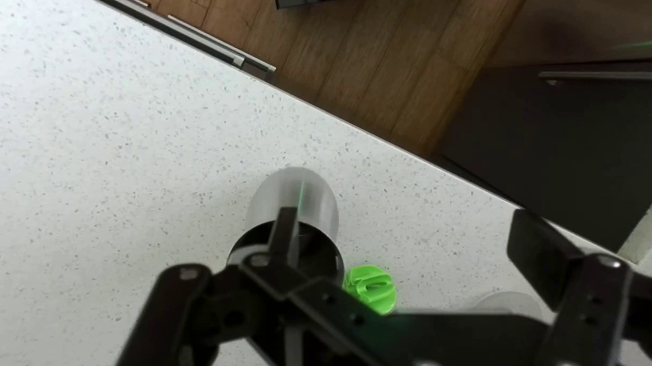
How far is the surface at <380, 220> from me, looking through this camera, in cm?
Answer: 42.6 cm
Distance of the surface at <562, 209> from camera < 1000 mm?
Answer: yes
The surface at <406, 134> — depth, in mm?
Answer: 1314 mm
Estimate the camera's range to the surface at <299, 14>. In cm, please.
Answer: 120.2 cm
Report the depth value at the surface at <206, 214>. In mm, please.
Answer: 419 mm
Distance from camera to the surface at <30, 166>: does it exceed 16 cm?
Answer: yes
